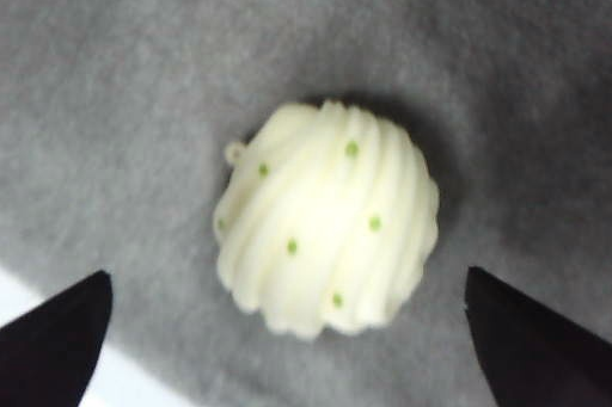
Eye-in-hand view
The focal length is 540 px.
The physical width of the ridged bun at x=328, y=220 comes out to 5.5 centimeters.
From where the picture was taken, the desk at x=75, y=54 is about 15.1 centimeters away.
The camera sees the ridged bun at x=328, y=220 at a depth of 12.1 centimeters.
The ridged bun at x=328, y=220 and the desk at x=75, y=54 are 8.6 centimeters apart.
